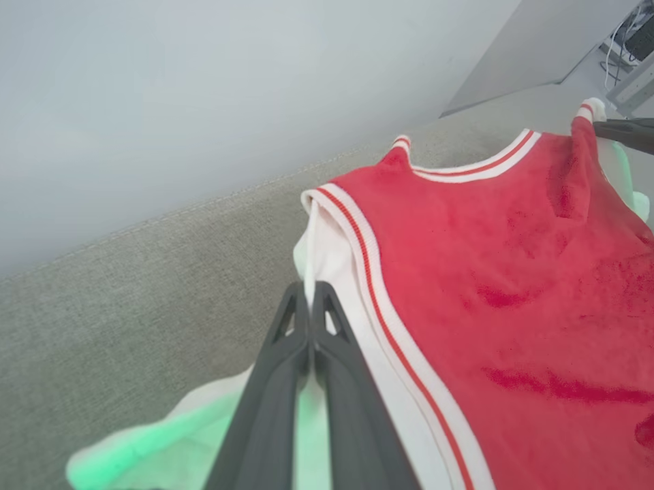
The point at x=1, y=327 or the point at x=11, y=58, which one's closer? Return JSON. -> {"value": "point at x=1, y=327"}
How far is the point at x=227, y=84 from where the picture was taken (mm)? Return JSON. -> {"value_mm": 294}
delta depth the point at x=108, y=67 vs the point at x=52, y=290 (mm)? Return JSON. -> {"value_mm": 63}
Give the depth of the point at x=110, y=261 relative to the camera. (Unit: mm) Return JSON. -> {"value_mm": 179}
